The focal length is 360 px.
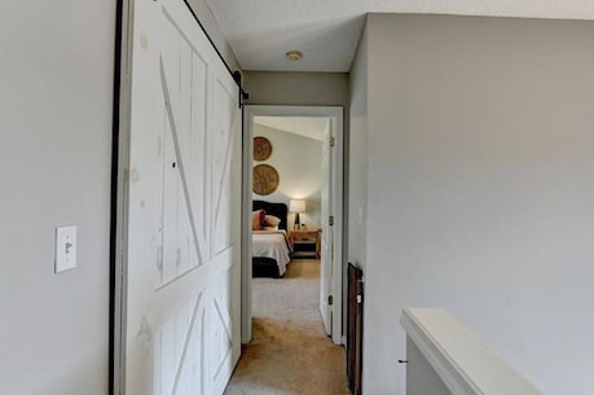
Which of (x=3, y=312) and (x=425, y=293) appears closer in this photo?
(x=3, y=312)

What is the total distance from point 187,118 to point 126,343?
37.7 inches

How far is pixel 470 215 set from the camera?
2.07m

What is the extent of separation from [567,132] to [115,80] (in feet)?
7.69

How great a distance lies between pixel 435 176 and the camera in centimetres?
208

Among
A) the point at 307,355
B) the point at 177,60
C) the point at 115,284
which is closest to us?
the point at 115,284

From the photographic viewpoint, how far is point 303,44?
2.59 m

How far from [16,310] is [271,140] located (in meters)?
7.22

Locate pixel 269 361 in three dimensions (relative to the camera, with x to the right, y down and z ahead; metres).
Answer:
(-0.19, 1.26, 2.81)

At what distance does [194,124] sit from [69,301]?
102 centimetres

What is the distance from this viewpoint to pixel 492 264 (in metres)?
2.05

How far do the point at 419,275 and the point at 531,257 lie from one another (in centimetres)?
68

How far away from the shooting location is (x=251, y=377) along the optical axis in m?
2.58

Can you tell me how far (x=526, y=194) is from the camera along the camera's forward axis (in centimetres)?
205

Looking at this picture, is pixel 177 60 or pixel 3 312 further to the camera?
pixel 177 60

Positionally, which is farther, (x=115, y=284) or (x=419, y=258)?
(x=419, y=258)

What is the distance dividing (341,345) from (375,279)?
125cm

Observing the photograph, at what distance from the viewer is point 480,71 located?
6.82 ft

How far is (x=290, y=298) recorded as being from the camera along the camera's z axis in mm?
4574

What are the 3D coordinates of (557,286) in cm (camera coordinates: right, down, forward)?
(156, 53, 202)

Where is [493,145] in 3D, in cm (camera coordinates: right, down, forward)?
(118, -31, 206)

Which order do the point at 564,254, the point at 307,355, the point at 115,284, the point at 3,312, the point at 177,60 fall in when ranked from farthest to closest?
1. the point at 307,355
2. the point at 564,254
3. the point at 177,60
4. the point at 115,284
5. the point at 3,312

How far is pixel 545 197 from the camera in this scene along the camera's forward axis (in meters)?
2.04
